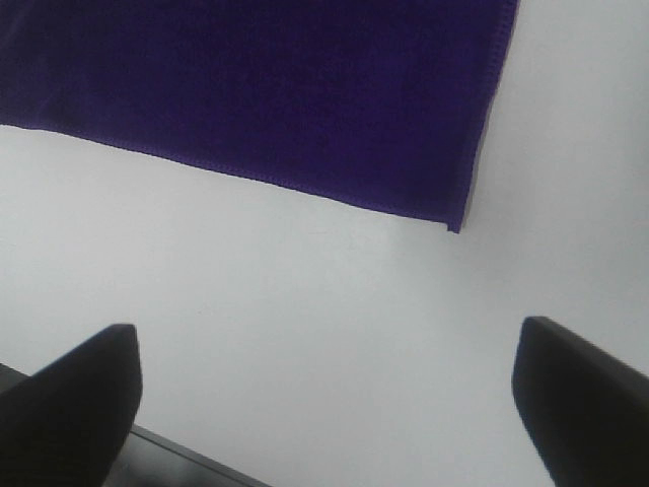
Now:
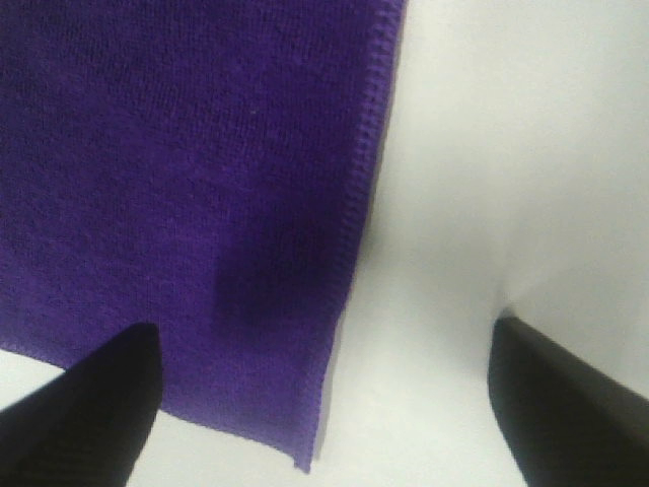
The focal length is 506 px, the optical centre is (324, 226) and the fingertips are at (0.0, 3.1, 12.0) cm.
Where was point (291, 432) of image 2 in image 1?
[447, 202]
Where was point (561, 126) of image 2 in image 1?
out of view
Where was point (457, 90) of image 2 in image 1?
out of view
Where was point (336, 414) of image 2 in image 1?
[481, 186]
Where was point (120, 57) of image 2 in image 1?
out of view
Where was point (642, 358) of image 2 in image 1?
out of view
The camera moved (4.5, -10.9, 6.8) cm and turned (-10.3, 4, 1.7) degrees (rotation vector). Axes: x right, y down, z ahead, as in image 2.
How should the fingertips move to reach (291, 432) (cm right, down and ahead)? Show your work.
Match in image 1: (447, 202)
Lens distortion: small
Without the rotation = (447, 202) rotated by (10.3, -4, -1.7) degrees = (411, 107)
Disparity in y = 107 - 432 = -325 px
Pixels from centre = 107 - 226 = -119 px
Depth = (focal length * move down - pixels from centre * move ahead) / disparity = (506 * (-10.9) - (-119) * 6.8) / (-325) = (-5515.4 - (-809.2)) / (-325) = -4706.2 / (-325) = 14.5 cm
Right of the camera = (x - centre x) * depth / focal length = (291 - 324) * 14.5 / 506 = -0.9 cm
Down from the camera = (y - centre y) * depth / focal length = (432 - 226) * 14.5 / 506 = 5.9 cm
Offset = (right, down, depth) - fingertips = (-0.9, 5.9, 14.5) - (0.0, 3.1, 12.0) = (-0.9, 2.8, 2.5) cm
Between the fingers? no
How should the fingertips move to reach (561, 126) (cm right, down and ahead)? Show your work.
Match in image 1: out of view, so can't triangulate
Estimated depth ~ 10.1 cm
Right of the camera = (x - centre x) * depth / focal length = (561 - 324) * 10.1 / 506 = 4.7 cm
Down from the camera = (y - centre y) * depth / focal length = (126 - 226) * 10.1 / 506 = -2.0 cm
Offset = (right, down, depth) - fingertips = (4.7, -2.0, 10.1) - (0.0, 3.1, 12.0) = (4.7, -5.1, -1.9) cm
Between the fingers? no
